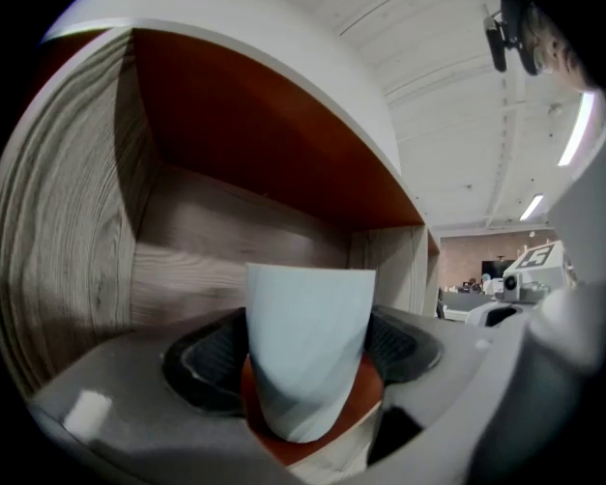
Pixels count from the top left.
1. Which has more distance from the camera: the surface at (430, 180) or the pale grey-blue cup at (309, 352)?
The surface at (430, 180) is the more distant one.
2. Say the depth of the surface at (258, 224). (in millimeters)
It's about 164 millimeters away.
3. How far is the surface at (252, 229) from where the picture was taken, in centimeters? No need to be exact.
Roughly 16 centimeters.
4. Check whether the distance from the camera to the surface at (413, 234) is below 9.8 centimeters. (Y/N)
N
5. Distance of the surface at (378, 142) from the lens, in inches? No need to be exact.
About 16 inches from the camera.
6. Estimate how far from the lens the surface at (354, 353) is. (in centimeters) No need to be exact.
About 6 centimeters from the camera.
